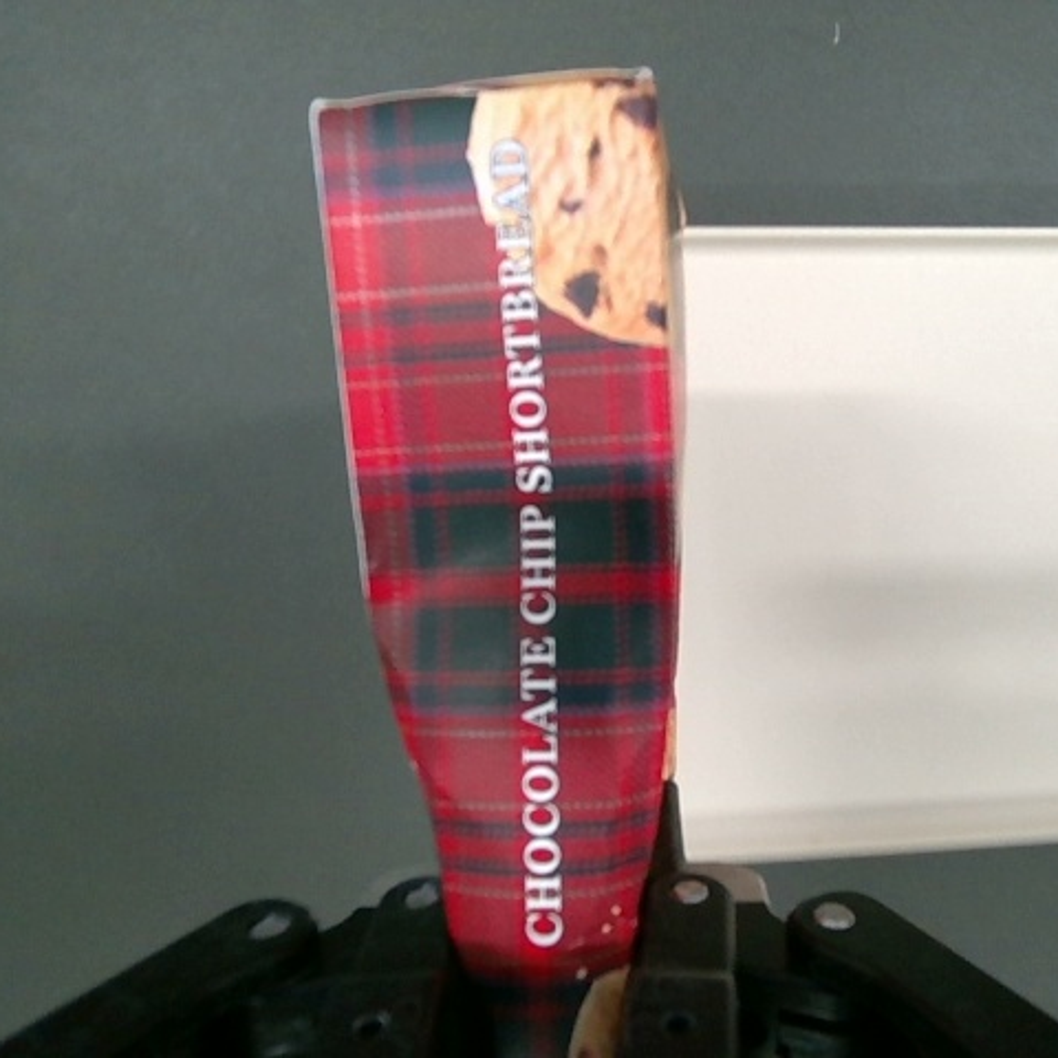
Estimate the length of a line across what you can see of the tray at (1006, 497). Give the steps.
True size ≈ 27.9 cm
Opposite edges: (1005, 232), (1005, 843)
Size in the image = 843 - 232 = 611 px
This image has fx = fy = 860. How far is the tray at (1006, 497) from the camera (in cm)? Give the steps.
Distance from the camera = focal length * true size / size in the image = 860 * 27.9 / 611 = 39.3 cm
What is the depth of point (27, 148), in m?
0.318
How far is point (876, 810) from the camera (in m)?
0.399
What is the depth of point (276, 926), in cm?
10.9
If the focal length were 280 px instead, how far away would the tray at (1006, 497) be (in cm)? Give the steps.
Distance from the camera = focal length * true size / size in the image = 280 * 27.9 / 611 = 12.8 cm
